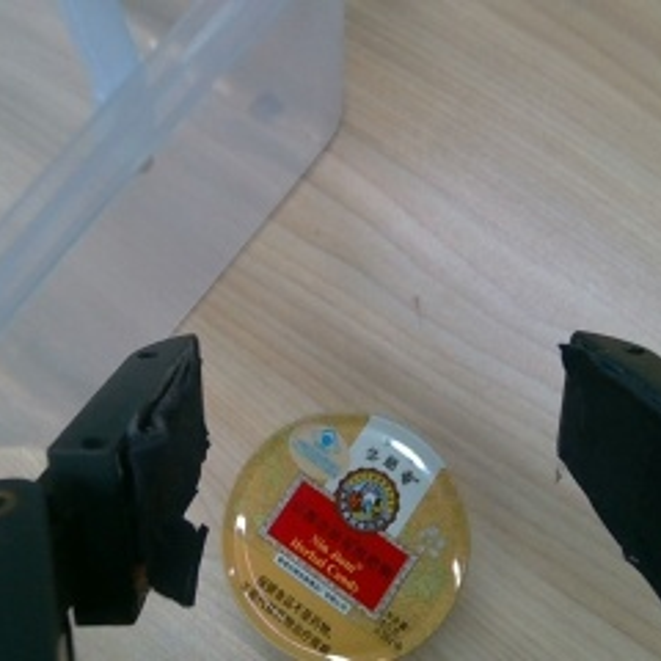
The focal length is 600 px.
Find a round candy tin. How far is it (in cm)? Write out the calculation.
Pixel: (348, 538)
Edges: (224, 537), (466, 537)
Apparent size = 466 − 224 = 242 px
True size ≈ 6.7 cm
Distance = focal length × true size ÷ apparent size = 600 × 6.7 ÷ 242 = 16.6 cm
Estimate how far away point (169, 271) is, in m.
0.172
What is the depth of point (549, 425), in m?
0.195
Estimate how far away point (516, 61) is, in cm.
22.4
